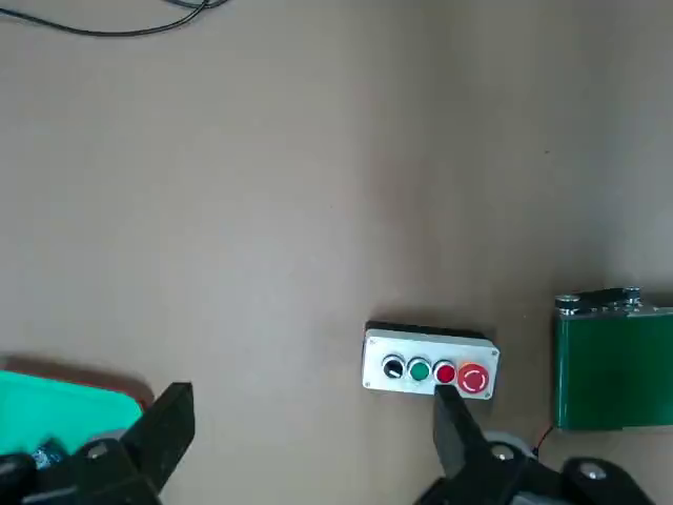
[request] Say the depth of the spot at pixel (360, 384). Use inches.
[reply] roughly 23.6 inches
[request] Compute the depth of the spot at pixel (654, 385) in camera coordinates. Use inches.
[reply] roughly 20.7 inches
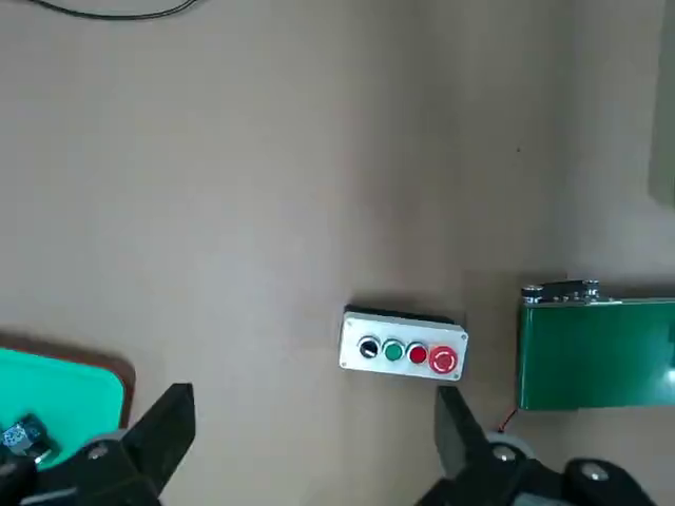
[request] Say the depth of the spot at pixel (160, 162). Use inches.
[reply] roughly 22.8 inches
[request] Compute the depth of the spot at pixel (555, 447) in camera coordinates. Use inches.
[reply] roughly 25.8 inches
